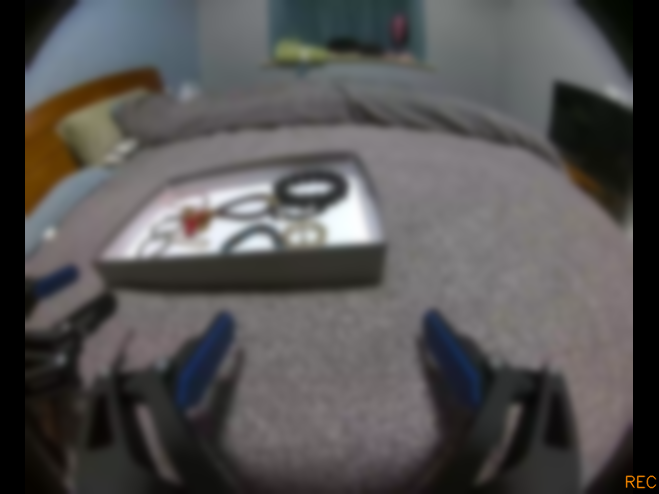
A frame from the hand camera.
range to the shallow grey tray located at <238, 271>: 15.0 cm.
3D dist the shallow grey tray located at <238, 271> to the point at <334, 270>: 6.5 cm.
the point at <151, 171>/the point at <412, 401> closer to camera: The point at <412, 401>.
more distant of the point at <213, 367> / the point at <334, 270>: The point at <334, 270>.
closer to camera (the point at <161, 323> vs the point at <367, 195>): The point at <161, 323>.
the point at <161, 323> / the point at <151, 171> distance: 52.2 cm.
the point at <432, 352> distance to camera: 9.5 cm.
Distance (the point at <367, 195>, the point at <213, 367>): 19.0 cm.
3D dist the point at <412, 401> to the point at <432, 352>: 2.7 cm.
